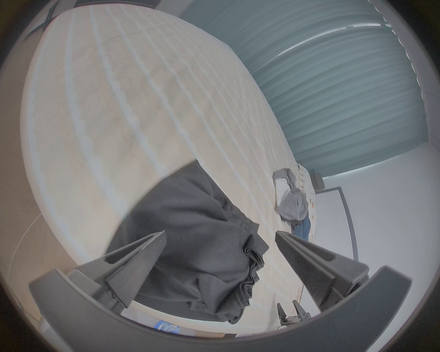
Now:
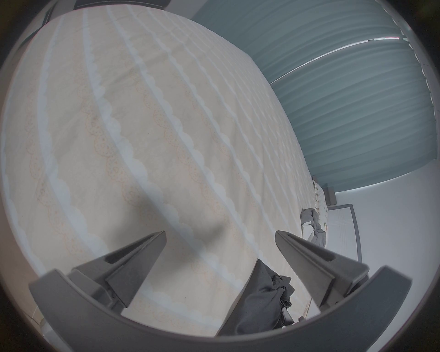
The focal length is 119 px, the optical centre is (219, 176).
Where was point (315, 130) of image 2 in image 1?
[298, 114]
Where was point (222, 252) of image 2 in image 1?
[145, 122]
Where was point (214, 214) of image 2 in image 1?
[147, 95]
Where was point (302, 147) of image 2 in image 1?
[286, 132]
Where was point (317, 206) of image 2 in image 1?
[301, 185]
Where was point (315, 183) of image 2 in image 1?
[299, 165]
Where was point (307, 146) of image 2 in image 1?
[290, 130]
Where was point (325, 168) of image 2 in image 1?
[310, 153]
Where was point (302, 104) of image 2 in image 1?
[284, 89]
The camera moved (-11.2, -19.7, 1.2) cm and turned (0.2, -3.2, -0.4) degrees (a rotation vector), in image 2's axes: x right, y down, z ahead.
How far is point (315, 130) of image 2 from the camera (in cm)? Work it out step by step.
Same point in image 1: (298, 114)
Lens distortion: too large to triangulate
Depth by eye: about 111.1 cm
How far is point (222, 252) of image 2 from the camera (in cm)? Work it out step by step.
Same point in image 1: (145, 122)
Lens distortion: too large to triangulate
Depth by eye: about 15.4 cm
